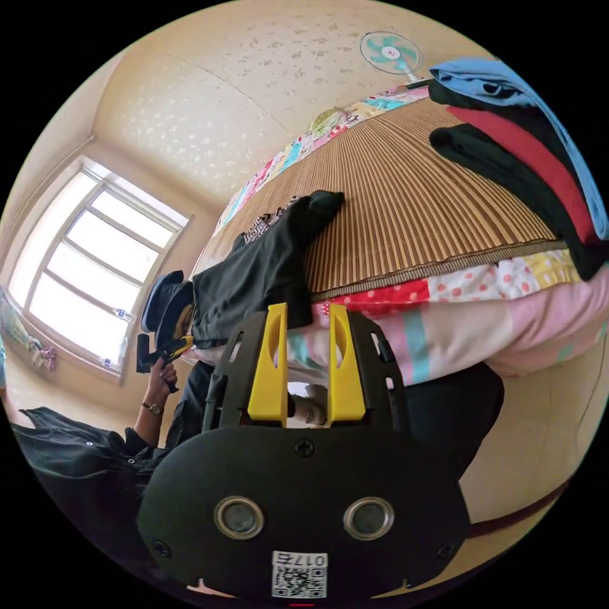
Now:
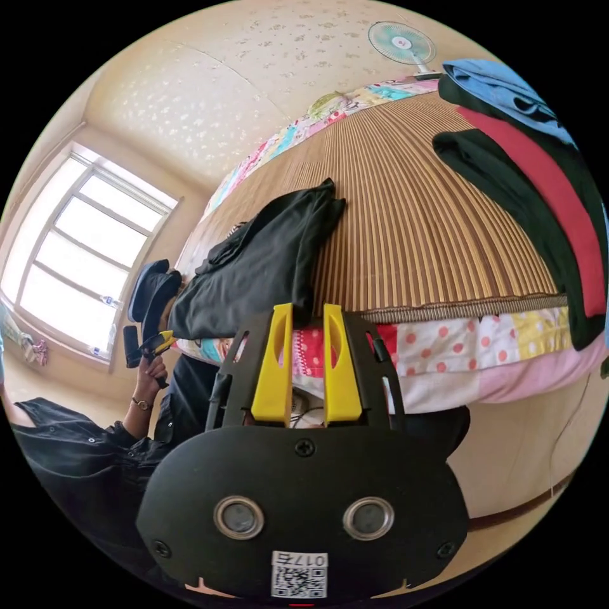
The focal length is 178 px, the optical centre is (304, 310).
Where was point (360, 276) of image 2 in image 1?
[384, 247]
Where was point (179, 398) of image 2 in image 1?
[194, 405]
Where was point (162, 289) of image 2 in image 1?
[177, 298]
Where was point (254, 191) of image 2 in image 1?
[267, 202]
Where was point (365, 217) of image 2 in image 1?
[379, 204]
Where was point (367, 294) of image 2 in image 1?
[393, 260]
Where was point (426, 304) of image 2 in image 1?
[447, 258]
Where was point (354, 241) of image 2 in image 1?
[373, 222]
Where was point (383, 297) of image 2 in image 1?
[408, 260]
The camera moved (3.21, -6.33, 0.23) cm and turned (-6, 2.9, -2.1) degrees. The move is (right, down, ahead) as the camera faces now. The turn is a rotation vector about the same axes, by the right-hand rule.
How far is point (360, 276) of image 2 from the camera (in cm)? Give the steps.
In image 1: (384, 247)
Lens distortion: too large to triangulate
Estimated depth ≈ 21.8 cm
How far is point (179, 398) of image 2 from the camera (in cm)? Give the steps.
In image 1: (194, 405)
Lens distortion: too large to triangulate
Estimated depth ≈ 51.4 cm
